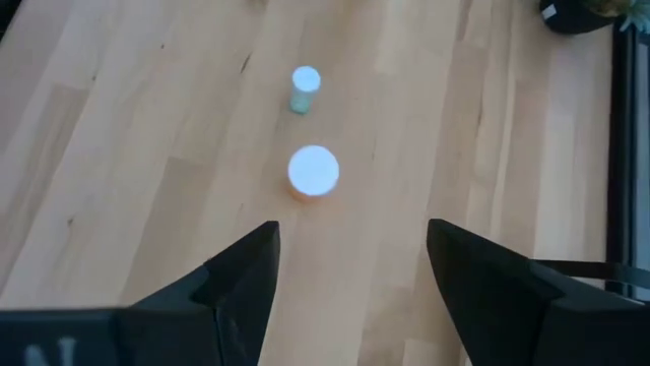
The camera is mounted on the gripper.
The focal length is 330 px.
Operator: How far does the arm still need to advance before the fingertips are even with the orange bottle at pixel (313, 172)?
Robot: ~17.9 centimetres.
Operator: In this picture, the orange bottle at pixel (313, 172) is left of the gripper or right?
Robot: Left.
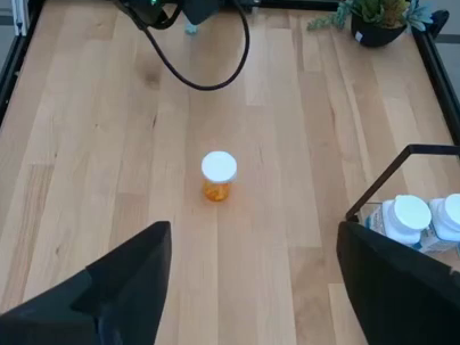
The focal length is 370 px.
Operator: How far does the arm still need to advance before the fingertips are even with the orange bottle at pixel (218, 177)?
Robot: ~33.7 centimetres.
Operator: In this picture, the white bottles at pixel (453, 220) is left of the gripper or right?
Robot: Right.
